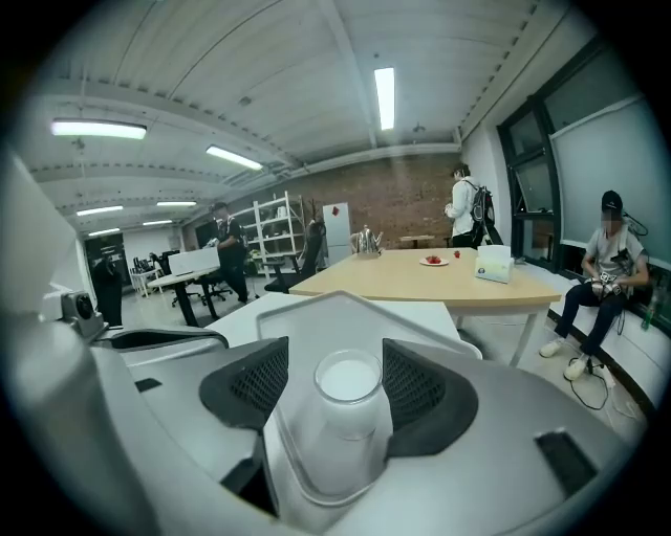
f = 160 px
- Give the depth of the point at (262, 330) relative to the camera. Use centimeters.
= 31.7
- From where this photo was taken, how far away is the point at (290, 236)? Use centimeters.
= 341.3
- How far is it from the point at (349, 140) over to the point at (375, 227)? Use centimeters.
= 194.9
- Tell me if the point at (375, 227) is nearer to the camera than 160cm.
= No.
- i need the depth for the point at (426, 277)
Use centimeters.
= 58.7
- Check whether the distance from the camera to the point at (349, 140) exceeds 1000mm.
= Yes.
